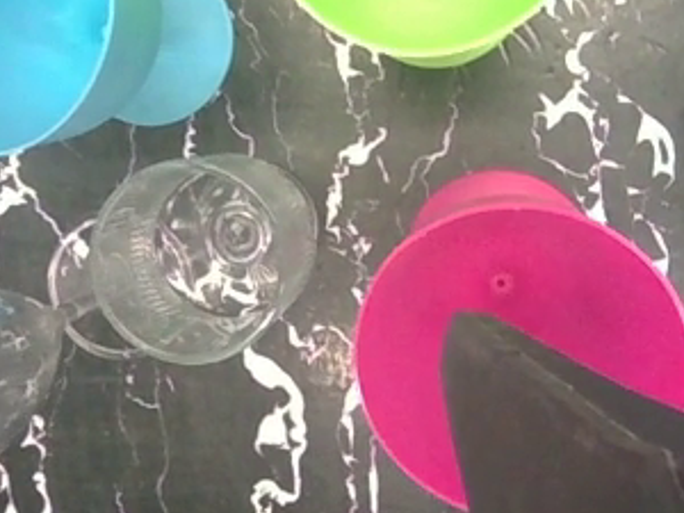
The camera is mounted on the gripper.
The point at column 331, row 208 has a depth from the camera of 429 millimeters.
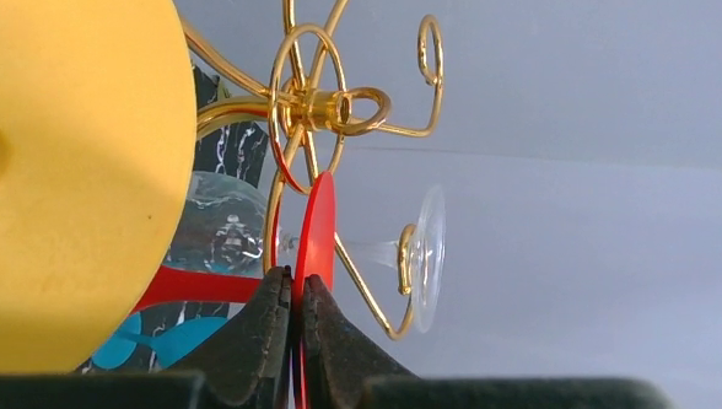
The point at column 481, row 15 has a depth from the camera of 492 millimeters.
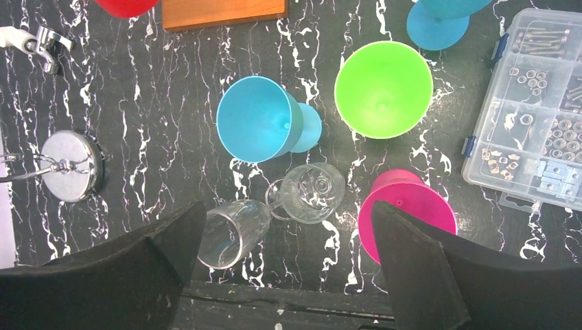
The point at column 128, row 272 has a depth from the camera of 80 millimeters.
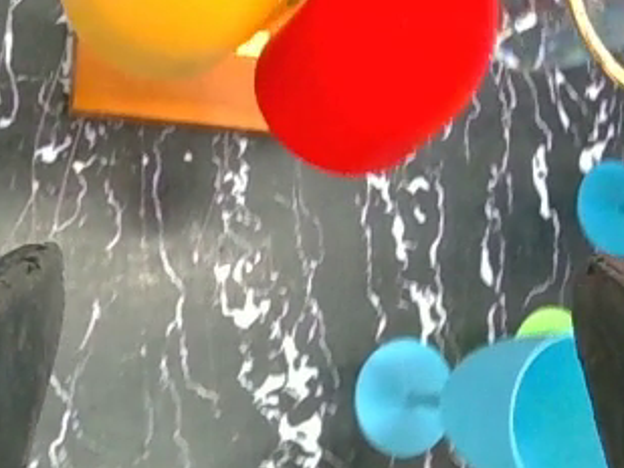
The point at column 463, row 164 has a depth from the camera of 622 millimeters.
